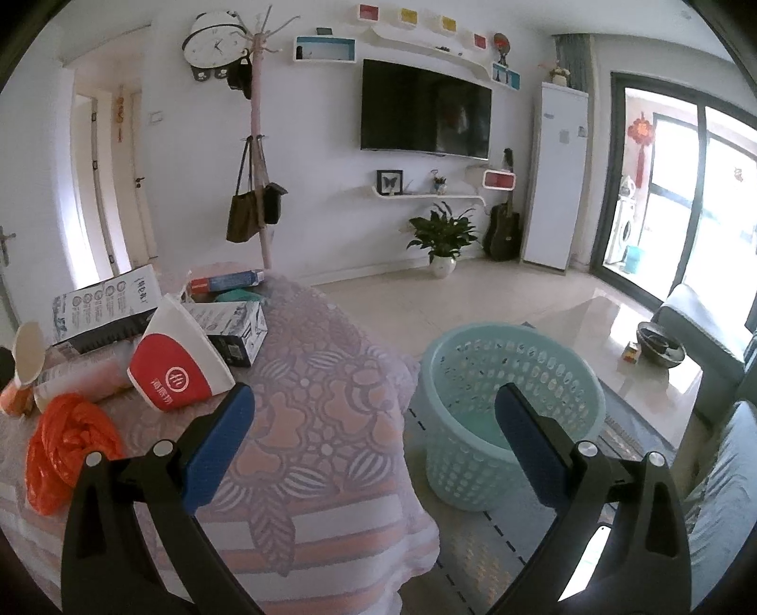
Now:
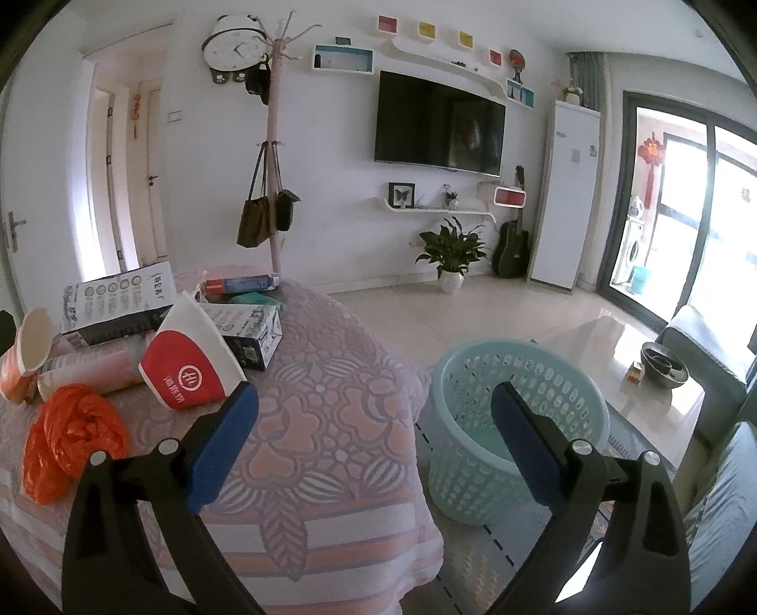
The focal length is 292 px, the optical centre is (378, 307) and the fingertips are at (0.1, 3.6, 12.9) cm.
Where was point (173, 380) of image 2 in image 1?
[161, 383]
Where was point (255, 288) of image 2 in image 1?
[239, 285]
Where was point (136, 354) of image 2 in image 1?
[125, 359]
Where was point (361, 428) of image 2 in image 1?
[346, 421]
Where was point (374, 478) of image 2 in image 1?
[360, 472]
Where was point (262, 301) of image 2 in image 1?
[246, 297]
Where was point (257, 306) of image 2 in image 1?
[240, 303]
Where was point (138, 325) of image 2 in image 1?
[124, 331]
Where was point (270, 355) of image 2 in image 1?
[255, 352]
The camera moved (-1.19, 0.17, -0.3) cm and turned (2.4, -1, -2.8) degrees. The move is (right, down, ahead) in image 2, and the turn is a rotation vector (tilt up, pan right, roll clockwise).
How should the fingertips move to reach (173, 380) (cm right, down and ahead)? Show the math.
In image 1: (161, 383)
Lens distortion: too large to triangulate
Depth ≈ 17.9 cm
Right of the camera ≈ -15.7 cm
Down from the camera ≈ 5.6 cm
Offset = (right, down, depth) - fingertips = (-15.7, 5.6, 17.9) - (0.1, 3.6, 12.9) = (-15.8, 2.0, 5.0) cm
Between the fingers? no
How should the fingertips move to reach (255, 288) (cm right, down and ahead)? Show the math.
In image 1: (239, 285)
Lens distortion: small
Without the rotation = (239, 285) rotated by (-2.4, 1, 2.8) degrees = (246, 291)
Parallax in x = 246 - 255 = -9 px, too small to triangulate
Depth ≈ 32.6 cm
Right of the camera ≈ -14.7 cm
Down from the camera ≈ -2.3 cm
Offset = (right, down, depth) - fingertips = (-14.7, -2.3, 32.6) - (0.1, 3.6, 12.9) = (-14.8, -5.9, 19.7) cm
Between the fingers? no
